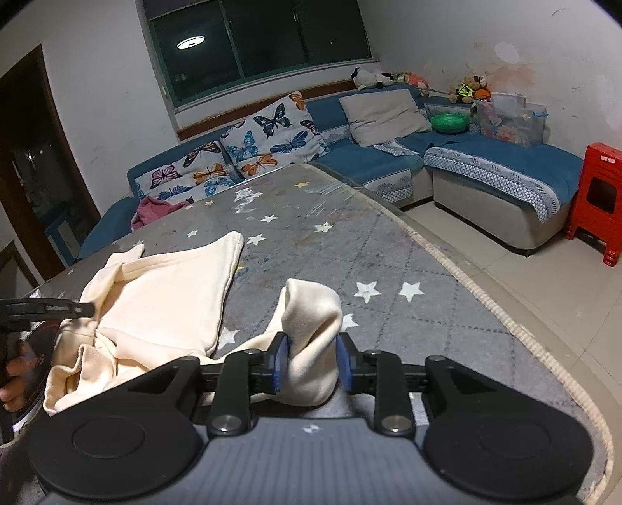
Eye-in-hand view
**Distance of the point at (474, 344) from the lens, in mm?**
174 mm

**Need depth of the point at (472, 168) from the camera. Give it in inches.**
45.8 in

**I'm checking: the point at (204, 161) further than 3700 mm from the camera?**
nope

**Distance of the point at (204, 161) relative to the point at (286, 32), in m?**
1.707 m

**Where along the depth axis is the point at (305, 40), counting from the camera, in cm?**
215.9 cm

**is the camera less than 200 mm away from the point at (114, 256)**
nope

